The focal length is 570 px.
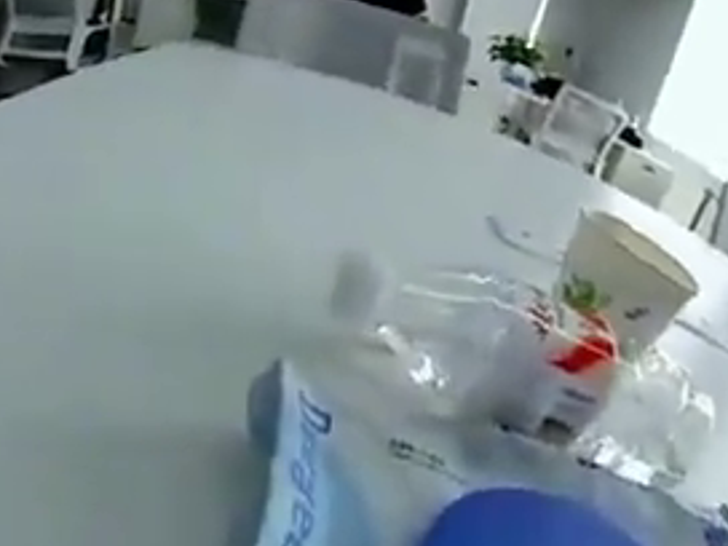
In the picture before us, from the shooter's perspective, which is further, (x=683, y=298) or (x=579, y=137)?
(x=579, y=137)

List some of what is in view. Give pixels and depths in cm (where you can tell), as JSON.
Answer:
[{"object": "paper cup", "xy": [630, 282], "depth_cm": 24.4}, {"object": "clear bottle", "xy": [472, 338]}]

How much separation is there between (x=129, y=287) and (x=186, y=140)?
23.0cm

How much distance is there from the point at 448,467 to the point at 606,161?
137.40 inches

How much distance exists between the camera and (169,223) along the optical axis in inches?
11.59

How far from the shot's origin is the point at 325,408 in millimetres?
173

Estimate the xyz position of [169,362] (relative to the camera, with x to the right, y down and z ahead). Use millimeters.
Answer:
(-70, 31, 196)

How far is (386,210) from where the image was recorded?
0.42 m

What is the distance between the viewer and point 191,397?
0.18 metres

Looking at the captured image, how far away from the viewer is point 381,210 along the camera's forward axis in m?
0.41

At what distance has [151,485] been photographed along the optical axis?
147mm

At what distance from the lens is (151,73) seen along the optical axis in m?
0.63

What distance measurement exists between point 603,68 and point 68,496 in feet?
18.68

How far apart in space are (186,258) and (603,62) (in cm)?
561.0

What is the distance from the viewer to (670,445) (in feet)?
0.69

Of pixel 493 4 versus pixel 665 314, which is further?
pixel 493 4

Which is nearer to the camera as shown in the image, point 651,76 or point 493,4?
point 651,76

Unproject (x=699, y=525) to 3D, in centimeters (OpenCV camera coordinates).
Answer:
(14.0, 8.8, 18.2)
